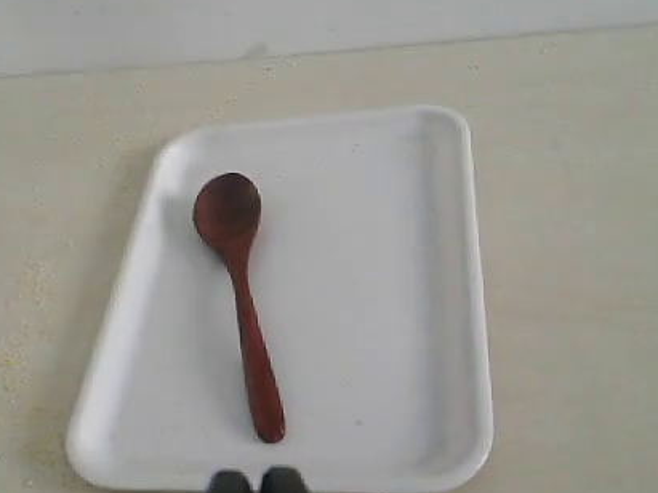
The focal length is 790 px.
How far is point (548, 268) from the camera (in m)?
0.400
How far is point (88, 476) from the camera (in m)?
0.364
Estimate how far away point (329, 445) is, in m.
0.359
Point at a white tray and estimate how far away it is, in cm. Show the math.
Pixel: (367, 284)
Edge pixels: (104, 319), (481, 295)
Apparent span = √((481 - 104)² + (319 - 295)²) = 378 px
Physical span ≈ 19.8 cm
Depth = focal length · physical span / apparent span = 790 · 19.8 / 378 = 41.4 cm
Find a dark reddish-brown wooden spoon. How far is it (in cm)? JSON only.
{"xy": [228, 205], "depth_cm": 45.9}
